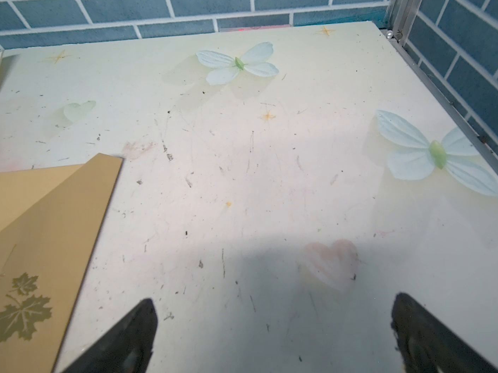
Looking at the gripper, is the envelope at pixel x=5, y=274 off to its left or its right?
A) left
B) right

A

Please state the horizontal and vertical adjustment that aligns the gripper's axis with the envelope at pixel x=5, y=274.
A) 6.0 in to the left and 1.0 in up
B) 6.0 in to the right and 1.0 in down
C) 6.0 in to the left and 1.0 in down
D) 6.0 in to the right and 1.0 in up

C

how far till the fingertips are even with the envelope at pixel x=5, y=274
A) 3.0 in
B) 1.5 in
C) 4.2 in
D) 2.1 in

B

